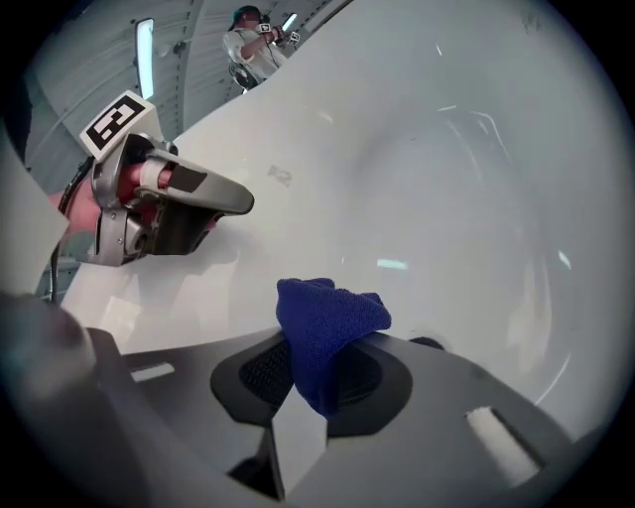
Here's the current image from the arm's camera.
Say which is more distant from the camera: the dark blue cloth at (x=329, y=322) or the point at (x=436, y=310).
the point at (x=436, y=310)
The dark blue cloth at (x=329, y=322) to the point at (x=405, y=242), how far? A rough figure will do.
0.21 m
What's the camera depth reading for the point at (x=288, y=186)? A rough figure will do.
0.33 m
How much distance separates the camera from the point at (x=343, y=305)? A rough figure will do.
0.08 m
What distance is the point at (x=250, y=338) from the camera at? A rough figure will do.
0.08 m
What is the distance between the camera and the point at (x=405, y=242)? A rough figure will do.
0.23 m
